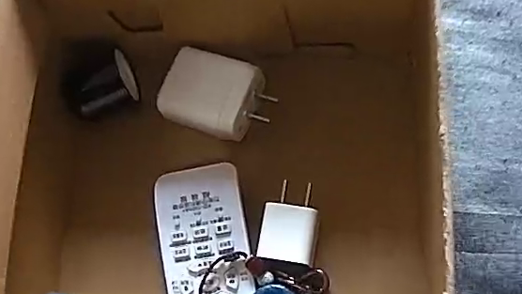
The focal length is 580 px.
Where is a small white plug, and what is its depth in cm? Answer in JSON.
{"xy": [210, 92], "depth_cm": 31.4}
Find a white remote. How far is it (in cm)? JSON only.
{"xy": [200, 215], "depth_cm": 29.3}
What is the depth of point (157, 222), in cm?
31.5
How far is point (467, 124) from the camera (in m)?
0.325
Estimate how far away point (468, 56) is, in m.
0.337
